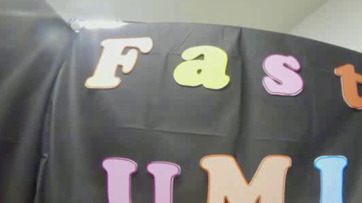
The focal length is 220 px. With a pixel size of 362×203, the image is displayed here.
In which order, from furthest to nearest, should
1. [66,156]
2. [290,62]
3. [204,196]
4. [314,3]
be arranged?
[314,3] → [290,62] → [66,156] → [204,196]

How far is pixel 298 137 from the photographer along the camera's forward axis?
813mm

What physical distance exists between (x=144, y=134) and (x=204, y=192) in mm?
351

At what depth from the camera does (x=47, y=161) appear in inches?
33.73

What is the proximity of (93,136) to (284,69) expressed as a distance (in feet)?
3.039

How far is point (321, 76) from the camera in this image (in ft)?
3.096

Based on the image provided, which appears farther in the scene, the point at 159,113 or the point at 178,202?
the point at 159,113

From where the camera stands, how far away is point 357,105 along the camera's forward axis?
85.5cm

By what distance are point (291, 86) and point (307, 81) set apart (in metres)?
0.105

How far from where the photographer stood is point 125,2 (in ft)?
7.243

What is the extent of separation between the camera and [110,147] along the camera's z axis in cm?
87.2

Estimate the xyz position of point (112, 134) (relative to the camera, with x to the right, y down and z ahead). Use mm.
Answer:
(-292, 145, 896)

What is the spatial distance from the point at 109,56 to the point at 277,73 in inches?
32.26

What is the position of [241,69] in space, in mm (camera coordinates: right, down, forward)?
(267, -175, 979)

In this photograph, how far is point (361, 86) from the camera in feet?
2.996

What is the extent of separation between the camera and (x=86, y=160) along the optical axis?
85.3cm

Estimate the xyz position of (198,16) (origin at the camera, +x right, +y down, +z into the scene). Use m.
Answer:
(0.158, -1.164, 2.455)

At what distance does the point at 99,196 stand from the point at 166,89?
0.582m

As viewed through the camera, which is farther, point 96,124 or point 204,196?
point 96,124

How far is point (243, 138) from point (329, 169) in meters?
0.408

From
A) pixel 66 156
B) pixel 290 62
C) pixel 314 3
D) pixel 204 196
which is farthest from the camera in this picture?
pixel 314 3

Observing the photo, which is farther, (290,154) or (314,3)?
(314,3)

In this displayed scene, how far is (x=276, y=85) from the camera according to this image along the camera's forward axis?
929 millimetres
